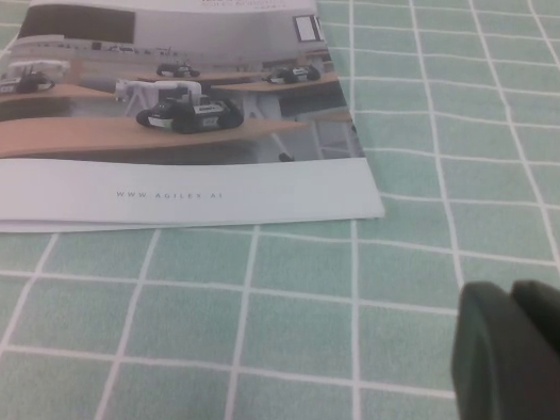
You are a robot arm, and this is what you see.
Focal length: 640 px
Q1. Range to the spot at (442, 61)?
A1. 447 millimeters.

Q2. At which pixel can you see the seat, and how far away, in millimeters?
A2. Can't see any seat.

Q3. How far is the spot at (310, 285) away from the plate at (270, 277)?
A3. No plate visible.

Q4. Of the spot at (122, 229) and the robot brochure at (165, 107), which sits deeper in the scene?
A4. The robot brochure at (165, 107).

